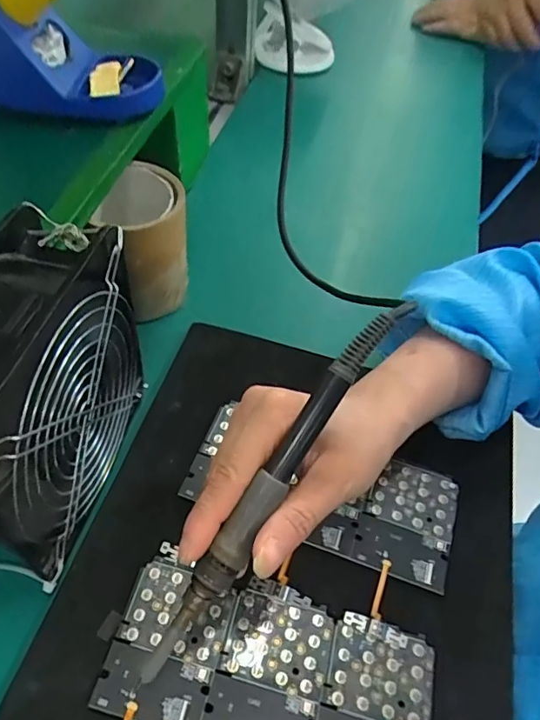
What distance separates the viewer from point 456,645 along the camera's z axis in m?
0.29

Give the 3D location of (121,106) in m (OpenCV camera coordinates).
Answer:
(-0.110, -0.185, 0.390)

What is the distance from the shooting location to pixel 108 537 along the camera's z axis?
294 mm

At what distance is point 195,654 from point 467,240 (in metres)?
1.19

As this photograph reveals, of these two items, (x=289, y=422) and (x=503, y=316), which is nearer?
(x=289, y=422)

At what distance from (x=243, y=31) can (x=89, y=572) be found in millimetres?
639

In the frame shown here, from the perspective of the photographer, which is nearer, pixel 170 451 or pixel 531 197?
pixel 170 451

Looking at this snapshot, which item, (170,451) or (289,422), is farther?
(170,451)

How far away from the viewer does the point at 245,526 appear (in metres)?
0.22

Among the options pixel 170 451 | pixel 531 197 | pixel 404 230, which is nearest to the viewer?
pixel 170 451

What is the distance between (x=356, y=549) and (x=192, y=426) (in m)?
0.13

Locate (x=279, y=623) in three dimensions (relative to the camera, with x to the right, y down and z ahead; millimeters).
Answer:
(5, 145, 268)

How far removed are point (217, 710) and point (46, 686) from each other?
9.0 cm

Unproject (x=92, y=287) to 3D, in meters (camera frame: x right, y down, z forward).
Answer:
(-0.090, -0.036, 0.257)

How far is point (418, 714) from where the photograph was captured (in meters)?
0.25

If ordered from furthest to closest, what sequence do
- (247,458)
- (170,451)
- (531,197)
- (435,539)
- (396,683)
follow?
(531,197) → (170,451) → (435,539) → (396,683) → (247,458)

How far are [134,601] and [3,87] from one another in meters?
0.37

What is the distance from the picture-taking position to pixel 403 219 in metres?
1.15

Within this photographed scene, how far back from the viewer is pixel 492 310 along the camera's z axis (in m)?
0.32

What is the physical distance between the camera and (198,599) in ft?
0.74

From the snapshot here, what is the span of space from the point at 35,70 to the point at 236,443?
1.038 feet

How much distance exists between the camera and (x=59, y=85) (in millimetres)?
378

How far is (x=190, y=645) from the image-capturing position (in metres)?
0.26
